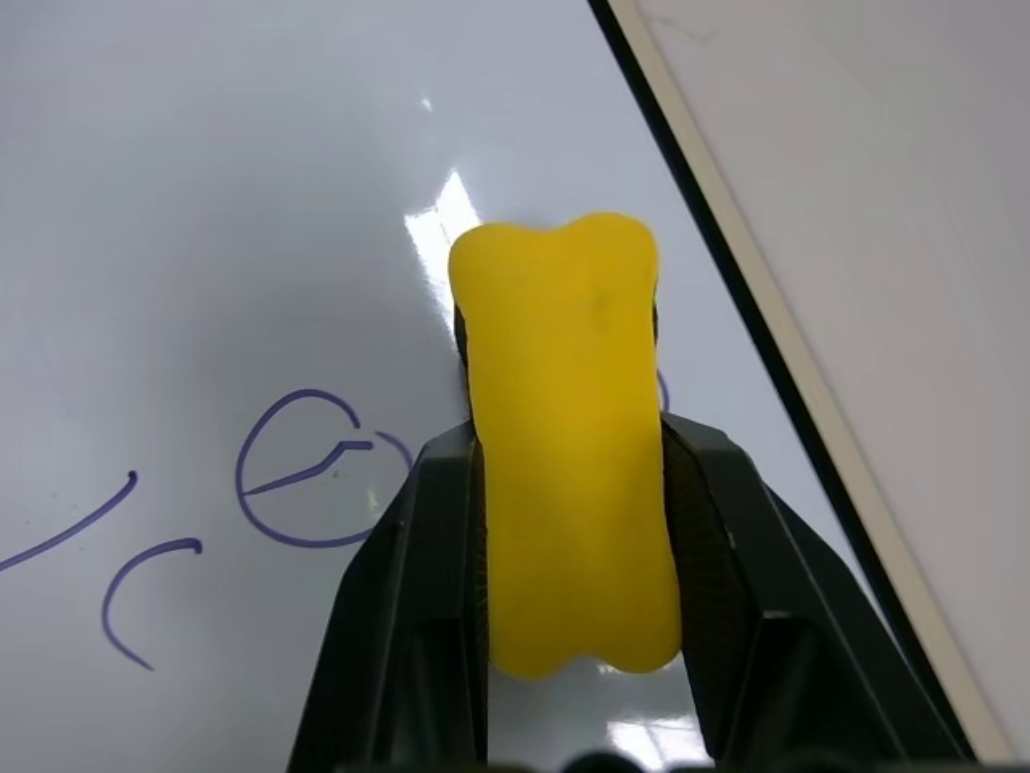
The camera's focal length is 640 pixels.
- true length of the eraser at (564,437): 6 centimeters.
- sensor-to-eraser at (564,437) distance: 9 centimeters.
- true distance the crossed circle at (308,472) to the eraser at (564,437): 6 centimeters.
